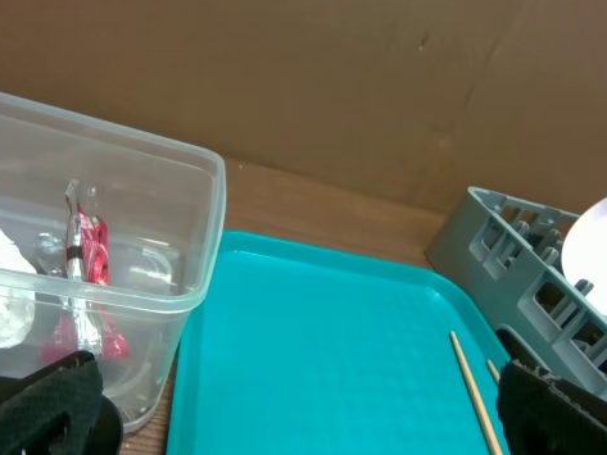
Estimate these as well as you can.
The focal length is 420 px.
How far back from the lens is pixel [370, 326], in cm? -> 38.5
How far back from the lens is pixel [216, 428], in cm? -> 25.3
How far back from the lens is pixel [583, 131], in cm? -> 64.1
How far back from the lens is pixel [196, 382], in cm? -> 27.2
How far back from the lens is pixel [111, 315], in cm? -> 19.0
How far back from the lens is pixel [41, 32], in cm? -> 49.9
